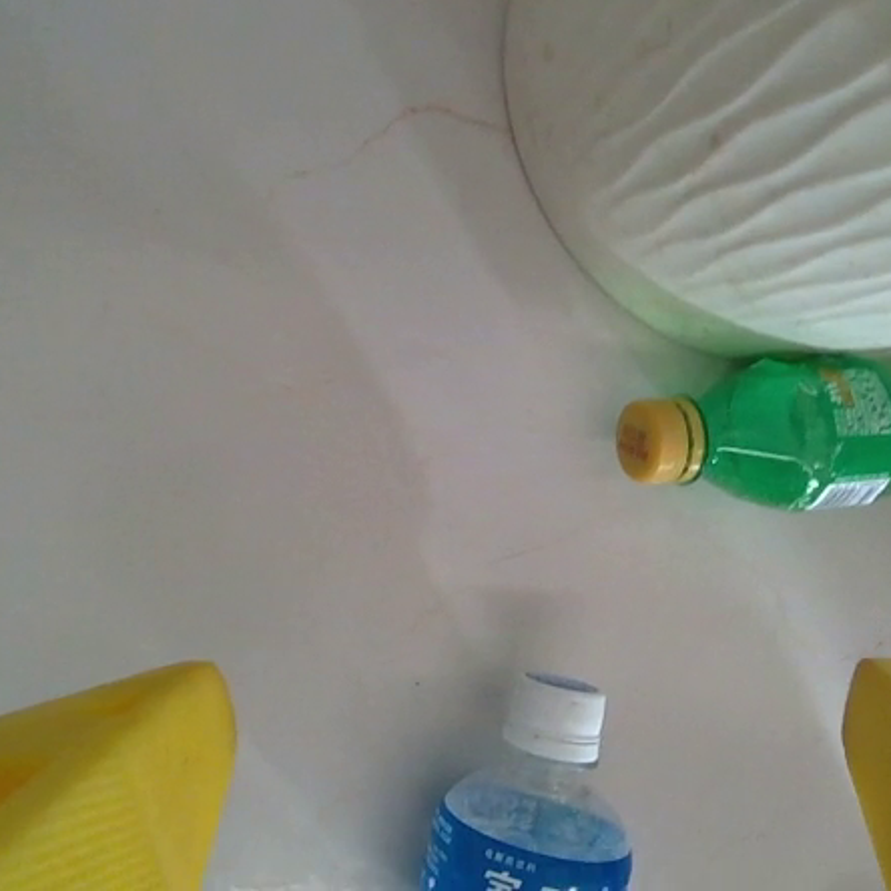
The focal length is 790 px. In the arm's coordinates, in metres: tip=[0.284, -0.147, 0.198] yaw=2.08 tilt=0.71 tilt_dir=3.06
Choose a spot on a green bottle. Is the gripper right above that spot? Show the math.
Green bottle: at (819, 430)
Going straight down, the gripper lands at: (297, 581)
Gap right in the image ≈ 0.167 m
Gap up in the image ≈ 0.049 m
Image right, in the arm's axes = (cos(yaw), sin(yaw)) = (cos(2.08), sin(2.08)) = (-0.487, 0.873)
Image up, in the arm's axes = (-sin(yaw), cos(yaw)) = (-0.873, -0.487)
Move = gap right · image right + gap up · image up = 0.167 · (-0.487, 0.873) + 0.049 · (-0.873, -0.487) = (-0.124, 0.122) m
New position = tip + move = (0.284, -0.147) + (-0.124, 0.122) = (0.160, -0.025) m
Distance to move = √((-0.124)² + 0.122²) = 0.174 m
Lined up (within 0.02 m)? 0.174 ≥ 0.02, so no
